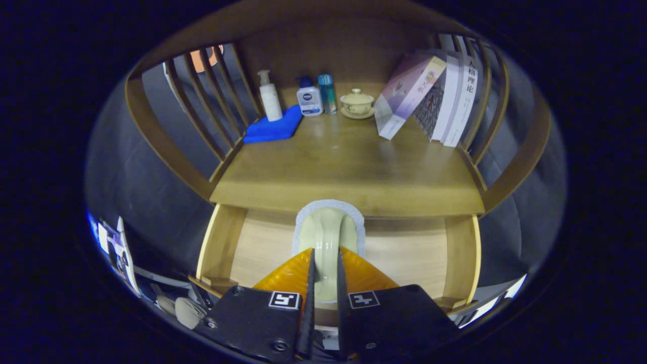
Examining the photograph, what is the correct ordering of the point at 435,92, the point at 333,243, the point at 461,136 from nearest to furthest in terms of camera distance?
the point at 333,243 → the point at 435,92 → the point at 461,136

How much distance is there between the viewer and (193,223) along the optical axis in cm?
76.0

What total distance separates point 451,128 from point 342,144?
244 millimetres

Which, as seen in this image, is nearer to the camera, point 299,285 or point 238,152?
point 299,285

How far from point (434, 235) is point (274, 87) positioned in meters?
0.563

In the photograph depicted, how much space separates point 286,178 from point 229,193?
12.2 cm

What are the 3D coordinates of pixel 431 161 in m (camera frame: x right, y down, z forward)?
(0.201, -0.050, 0.266)

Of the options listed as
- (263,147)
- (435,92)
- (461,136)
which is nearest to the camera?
(435,92)

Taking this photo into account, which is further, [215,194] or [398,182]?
[215,194]

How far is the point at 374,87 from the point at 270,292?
480 mm

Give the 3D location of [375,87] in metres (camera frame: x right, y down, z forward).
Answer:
(0.126, -0.294, 0.342)

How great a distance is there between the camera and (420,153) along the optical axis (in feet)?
0.925

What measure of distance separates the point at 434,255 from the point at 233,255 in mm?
440

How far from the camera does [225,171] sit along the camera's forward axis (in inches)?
12.44

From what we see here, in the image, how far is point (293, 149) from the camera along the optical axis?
0.331m

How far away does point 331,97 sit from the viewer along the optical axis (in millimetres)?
370

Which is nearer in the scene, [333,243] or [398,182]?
[333,243]

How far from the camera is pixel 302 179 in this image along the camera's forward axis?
27.6 centimetres

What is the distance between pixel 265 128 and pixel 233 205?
0.224m

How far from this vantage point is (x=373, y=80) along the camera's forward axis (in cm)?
32.3

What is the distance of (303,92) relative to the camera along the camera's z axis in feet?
1.133

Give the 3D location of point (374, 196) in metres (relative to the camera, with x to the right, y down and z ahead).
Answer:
(0.069, 0.022, 0.237)

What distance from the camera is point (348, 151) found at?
12.05 inches
